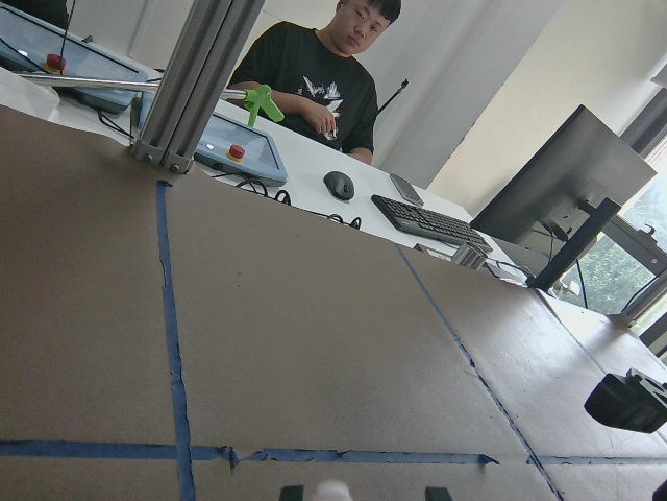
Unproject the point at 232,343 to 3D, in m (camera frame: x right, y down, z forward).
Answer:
(-0.087, 0.078, 0.420)

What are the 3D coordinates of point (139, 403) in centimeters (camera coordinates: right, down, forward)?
(-13.1, 10.1, 32.5)

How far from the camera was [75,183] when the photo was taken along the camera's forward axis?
18.82 inches

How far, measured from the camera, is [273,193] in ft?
3.183

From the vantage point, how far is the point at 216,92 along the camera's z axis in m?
0.552

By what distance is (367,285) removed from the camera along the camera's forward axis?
646 millimetres

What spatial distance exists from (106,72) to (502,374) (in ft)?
2.868

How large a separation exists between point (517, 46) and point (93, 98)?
75.15 inches

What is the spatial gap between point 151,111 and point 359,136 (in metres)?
1.440

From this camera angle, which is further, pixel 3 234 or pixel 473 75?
pixel 473 75

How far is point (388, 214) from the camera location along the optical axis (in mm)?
1246

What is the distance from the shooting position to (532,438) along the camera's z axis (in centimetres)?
56.0

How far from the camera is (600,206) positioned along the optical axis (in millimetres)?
1114

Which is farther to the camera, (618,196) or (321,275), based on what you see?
(618,196)

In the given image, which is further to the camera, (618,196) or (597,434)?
(618,196)

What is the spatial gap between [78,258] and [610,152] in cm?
108.4

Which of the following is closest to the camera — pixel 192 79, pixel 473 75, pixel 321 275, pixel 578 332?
pixel 192 79

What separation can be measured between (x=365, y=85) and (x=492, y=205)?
39.36 inches

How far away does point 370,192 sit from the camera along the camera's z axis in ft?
4.408

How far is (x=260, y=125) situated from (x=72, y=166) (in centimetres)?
82.1

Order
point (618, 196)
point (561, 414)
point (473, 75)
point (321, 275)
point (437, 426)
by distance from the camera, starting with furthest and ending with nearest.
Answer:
point (473, 75), point (618, 196), point (561, 414), point (321, 275), point (437, 426)

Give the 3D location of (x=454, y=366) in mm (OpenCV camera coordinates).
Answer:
(150, 140, 600)

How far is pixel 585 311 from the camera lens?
1154 millimetres
